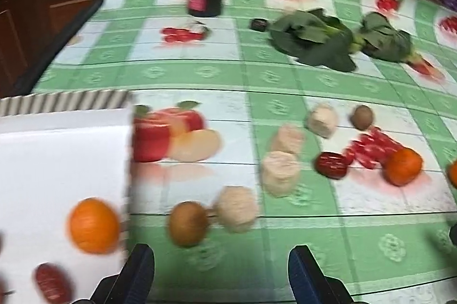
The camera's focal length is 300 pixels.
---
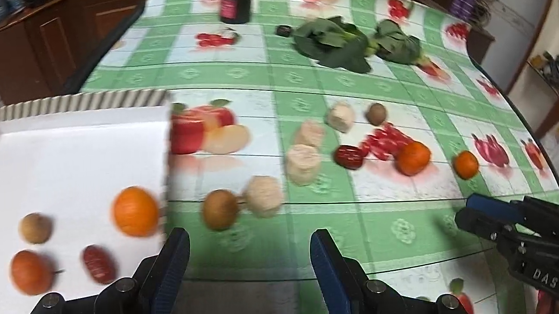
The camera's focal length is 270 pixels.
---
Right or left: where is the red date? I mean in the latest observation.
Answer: Left.
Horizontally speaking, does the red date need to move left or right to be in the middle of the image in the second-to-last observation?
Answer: Right.
